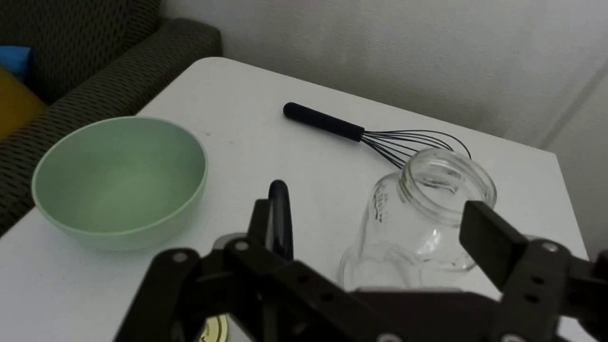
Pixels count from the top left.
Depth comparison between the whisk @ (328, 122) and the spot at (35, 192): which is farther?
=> The whisk @ (328, 122) lies farther out.
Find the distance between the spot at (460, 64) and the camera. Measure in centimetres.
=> The depth is 69.1 cm.
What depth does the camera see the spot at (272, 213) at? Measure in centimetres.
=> Around 14.5 cm.
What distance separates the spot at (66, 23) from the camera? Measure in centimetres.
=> The camera is 69.9 cm from the spot at (66, 23).
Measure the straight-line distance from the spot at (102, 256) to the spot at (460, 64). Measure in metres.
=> Straight line: 0.682 m.
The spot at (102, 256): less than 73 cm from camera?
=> Yes.
